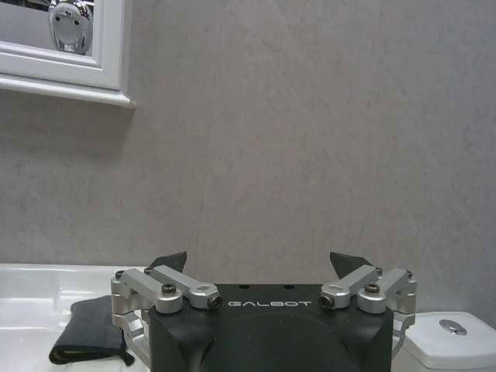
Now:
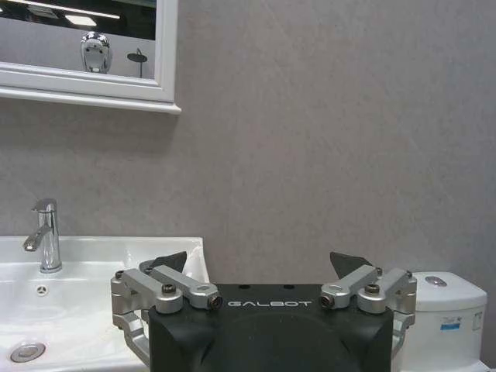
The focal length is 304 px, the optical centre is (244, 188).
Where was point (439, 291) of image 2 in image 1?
[458, 340]
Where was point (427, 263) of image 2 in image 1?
[441, 301]
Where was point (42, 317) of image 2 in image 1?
out of view
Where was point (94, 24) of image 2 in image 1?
out of view
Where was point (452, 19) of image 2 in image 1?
out of view
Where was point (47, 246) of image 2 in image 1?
out of view
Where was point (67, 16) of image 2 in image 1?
out of view
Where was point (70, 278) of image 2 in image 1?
out of view
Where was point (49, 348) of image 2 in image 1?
out of view
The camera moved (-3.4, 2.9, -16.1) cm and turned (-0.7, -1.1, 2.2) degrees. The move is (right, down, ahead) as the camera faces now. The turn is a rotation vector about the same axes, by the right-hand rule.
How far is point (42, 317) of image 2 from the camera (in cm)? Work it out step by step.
In image 1: out of view, so can't triangulate
Estimated depth ≈ 54.6 cm
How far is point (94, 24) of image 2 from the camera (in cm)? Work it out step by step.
In image 1: out of view, so can't triangulate
Estimated depth ≈ 65.9 cm
